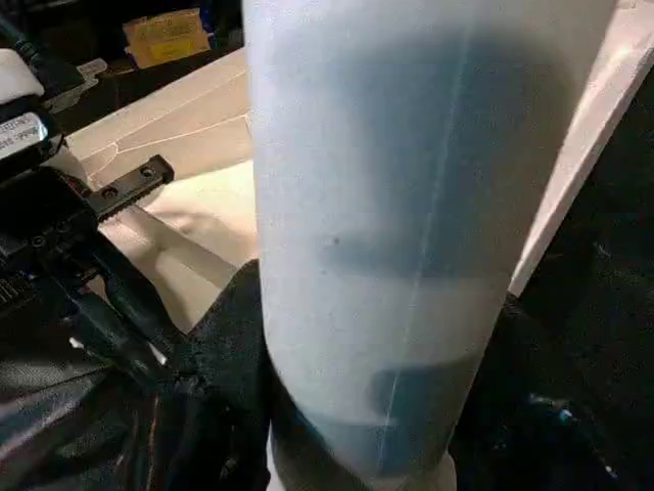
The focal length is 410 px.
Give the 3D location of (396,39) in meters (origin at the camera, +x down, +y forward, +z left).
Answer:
(-0.021, 0.040, -0.007)

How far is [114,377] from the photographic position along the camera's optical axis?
0.182 metres

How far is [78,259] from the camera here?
0.198 m

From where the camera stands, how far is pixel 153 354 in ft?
0.627

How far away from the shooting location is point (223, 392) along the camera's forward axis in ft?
0.212

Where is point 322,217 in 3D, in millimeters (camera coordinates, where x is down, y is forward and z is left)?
(-4, 51, 0)

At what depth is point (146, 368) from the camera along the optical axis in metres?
0.185

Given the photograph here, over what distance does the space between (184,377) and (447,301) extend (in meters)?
0.043

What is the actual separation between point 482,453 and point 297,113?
63 millimetres

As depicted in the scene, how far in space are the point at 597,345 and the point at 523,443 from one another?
0.387 feet

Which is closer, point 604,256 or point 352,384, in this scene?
point 352,384

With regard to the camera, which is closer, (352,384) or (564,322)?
(352,384)

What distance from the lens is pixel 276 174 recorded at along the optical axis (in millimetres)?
52

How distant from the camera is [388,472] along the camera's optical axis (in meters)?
0.074

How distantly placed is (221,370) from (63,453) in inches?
5.48

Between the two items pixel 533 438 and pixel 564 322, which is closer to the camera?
pixel 533 438

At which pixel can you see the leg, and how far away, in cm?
[409,204], 4.8 cm

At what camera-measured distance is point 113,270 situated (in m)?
0.202
